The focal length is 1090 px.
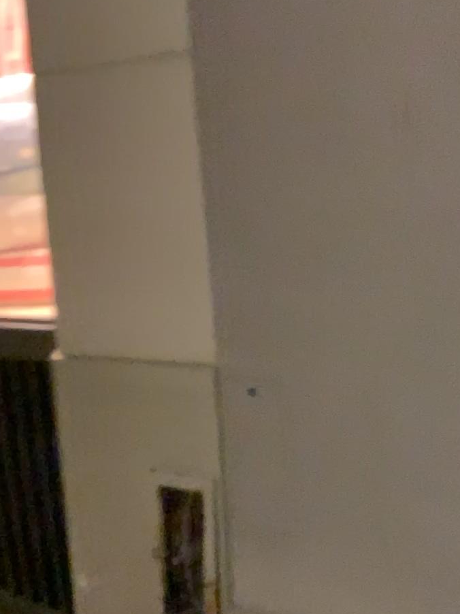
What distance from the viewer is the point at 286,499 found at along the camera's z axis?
184 cm

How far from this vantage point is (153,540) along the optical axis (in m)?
2.07

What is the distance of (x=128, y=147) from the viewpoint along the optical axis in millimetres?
2007

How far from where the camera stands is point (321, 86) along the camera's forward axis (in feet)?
5.56

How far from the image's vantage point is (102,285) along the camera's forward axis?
209 cm

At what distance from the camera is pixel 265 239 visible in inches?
71.2

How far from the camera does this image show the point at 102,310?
2.09 meters

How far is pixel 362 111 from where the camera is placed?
64.7 inches
